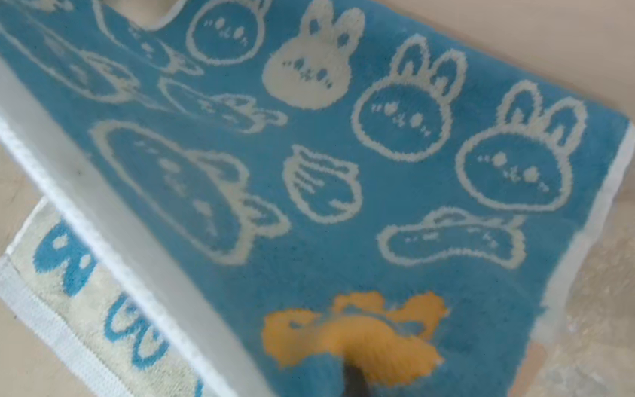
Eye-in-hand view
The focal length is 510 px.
**How far is the point at (624, 365) away from the point at (458, 207)? (in millimeters)**
91

**Of the point at (253, 99) and the point at (619, 325), which lies nearer to the camera?**
point at (619, 325)

**Check whether the distance from the camera to the point at (624, 365) exceeds 160 millimeters. Return a boolean.**
true

**Tell me how far into the scene the point at (68, 249) sits, measured from the camera. (in millimeters)**
301

**is the camera less than 110 millimeters away from the point at (458, 207)
Return a boolean.**
false

